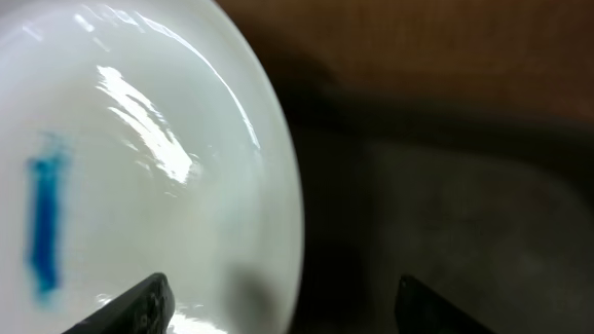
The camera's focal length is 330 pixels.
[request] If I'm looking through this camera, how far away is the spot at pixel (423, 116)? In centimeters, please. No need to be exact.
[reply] Its depth is about 13 centimeters.
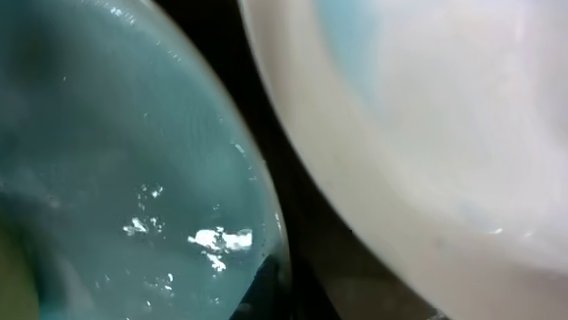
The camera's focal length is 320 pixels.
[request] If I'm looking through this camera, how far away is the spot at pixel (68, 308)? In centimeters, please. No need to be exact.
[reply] Its depth is about 13 centimeters.
